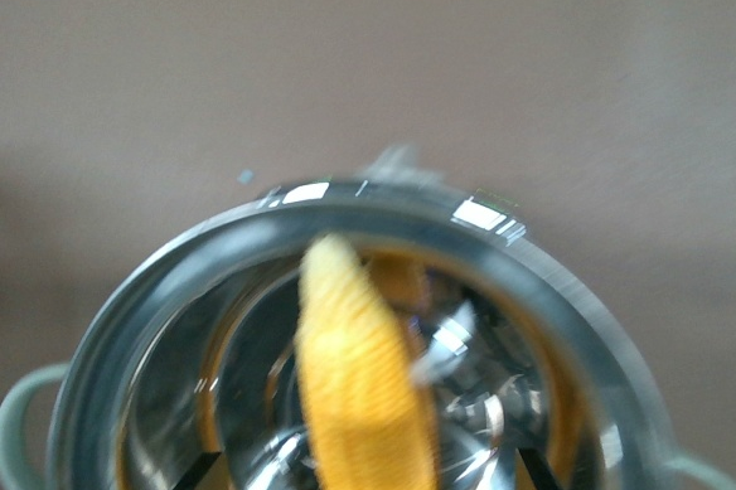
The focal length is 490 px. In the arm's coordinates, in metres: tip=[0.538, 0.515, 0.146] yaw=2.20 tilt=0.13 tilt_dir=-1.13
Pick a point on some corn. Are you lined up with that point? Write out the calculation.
Corn: pixel (368, 422)
Going straight down, the gripper lands at: (391, 417)
Offset right in the picture ≈ -0.009 m
Offset up in the picture ≈ -0.002 m
Picture right, in the arm's axes = (cos(yaw), sin(yaw)) = (cos(2.20), sin(2.20)) = (-0.589, 0.808)
Picture up, in the arm's axes = (-sin(yaw), cos(yaw)) = (-0.808, -0.589)
Move = offset right × picture right + offset up × picture up = -0.009 × (-0.589, 0.808) + (-0.002) × (-0.808, -0.589) = (0.007, -0.006) m
Target = tip + move = (0.538, 0.515) + (0.007, -0.006) = (0.545, 0.509) m
Length of the move = √(0.007² + (-0.006)²) = 0.009 m
Lined up (within 0.02 m)? 0.009 < 0.02, so yes
